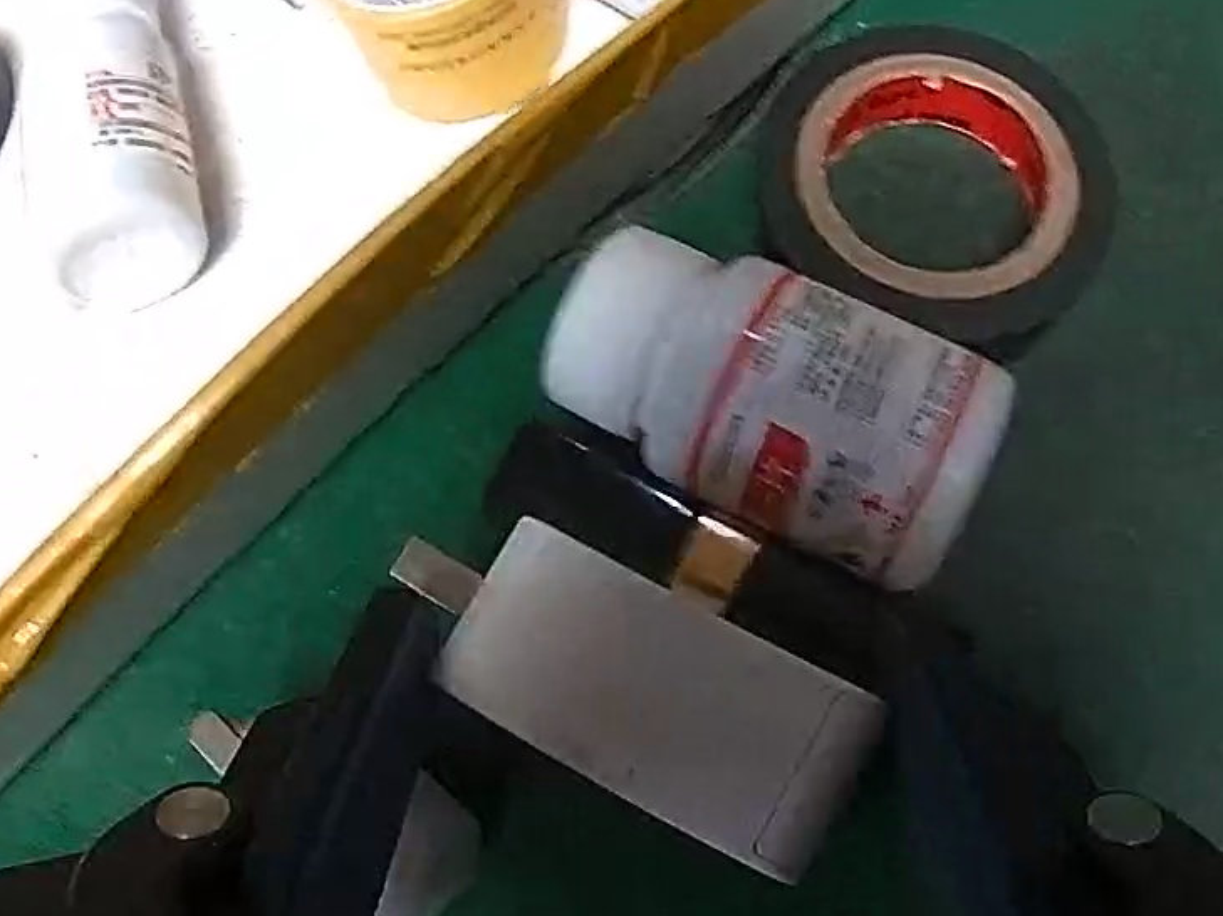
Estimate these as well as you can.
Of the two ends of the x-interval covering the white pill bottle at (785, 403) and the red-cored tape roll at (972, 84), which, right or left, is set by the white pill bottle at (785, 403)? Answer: left
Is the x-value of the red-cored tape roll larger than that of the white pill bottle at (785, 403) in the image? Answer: yes
